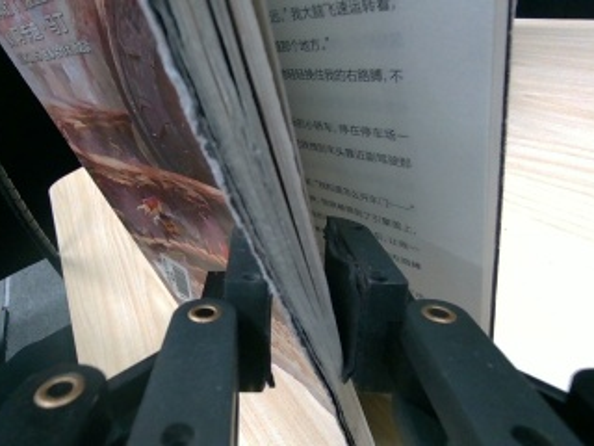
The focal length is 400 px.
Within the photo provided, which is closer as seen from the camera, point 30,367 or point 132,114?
point 132,114

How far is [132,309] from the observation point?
291 millimetres

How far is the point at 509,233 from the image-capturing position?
10.31 inches

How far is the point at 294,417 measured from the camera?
0.20 metres

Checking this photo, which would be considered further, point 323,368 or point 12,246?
point 12,246

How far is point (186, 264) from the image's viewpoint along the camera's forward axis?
0.20m

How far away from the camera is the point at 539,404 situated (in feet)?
0.18

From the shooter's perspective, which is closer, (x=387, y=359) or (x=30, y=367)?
(x=387, y=359)

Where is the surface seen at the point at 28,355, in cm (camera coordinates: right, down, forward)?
(-24.1, 12.0, 34.1)

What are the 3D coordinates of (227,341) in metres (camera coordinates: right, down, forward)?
(-0.011, 0.019, 0.063)

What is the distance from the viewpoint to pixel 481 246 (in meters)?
0.09

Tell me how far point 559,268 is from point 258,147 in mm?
232

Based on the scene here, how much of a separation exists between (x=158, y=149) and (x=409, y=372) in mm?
96

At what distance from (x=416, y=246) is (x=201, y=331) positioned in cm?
6.7

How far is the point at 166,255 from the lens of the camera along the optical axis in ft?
0.69

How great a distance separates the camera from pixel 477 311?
10.6 centimetres
